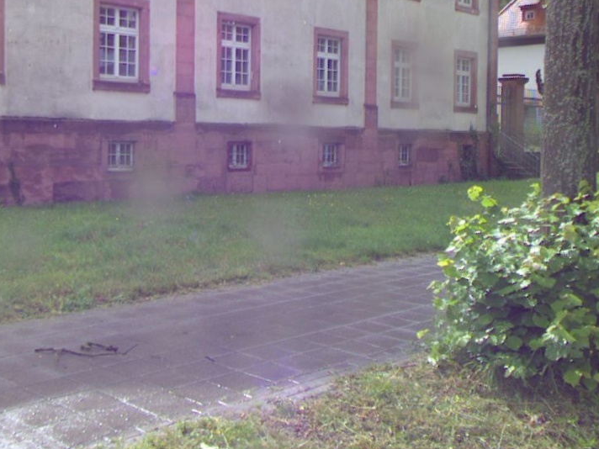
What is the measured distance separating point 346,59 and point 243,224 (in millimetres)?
13400

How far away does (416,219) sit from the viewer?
45.0ft

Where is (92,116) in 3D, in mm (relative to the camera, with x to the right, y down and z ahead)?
(-4403, -2198, 17316)

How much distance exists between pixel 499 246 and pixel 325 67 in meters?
18.8

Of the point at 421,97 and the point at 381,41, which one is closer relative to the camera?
the point at 381,41

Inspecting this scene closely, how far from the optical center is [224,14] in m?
20.1

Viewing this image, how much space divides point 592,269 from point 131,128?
46.3 feet

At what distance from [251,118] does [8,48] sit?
7.14 meters

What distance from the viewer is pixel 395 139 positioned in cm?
2603

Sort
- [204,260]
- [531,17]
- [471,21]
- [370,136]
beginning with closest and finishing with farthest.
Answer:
[204,260], [370,136], [471,21], [531,17]

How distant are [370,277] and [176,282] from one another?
2.12m

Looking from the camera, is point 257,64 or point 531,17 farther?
point 531,17

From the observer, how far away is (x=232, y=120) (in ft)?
67.5

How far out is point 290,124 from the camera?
73.0 ft

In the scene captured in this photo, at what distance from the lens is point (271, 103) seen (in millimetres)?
21679

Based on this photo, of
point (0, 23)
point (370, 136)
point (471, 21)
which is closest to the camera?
point (0, 23)

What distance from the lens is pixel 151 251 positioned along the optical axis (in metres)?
9.07

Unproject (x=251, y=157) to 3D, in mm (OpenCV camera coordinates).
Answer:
(-1230, -1631, 21147)

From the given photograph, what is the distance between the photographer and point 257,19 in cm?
2103

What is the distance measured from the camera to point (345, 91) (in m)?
24.1

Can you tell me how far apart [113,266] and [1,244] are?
1.60 meters

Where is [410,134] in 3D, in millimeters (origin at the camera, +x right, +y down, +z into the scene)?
(3396, -2695, 26681)

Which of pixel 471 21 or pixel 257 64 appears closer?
pixel 257 64
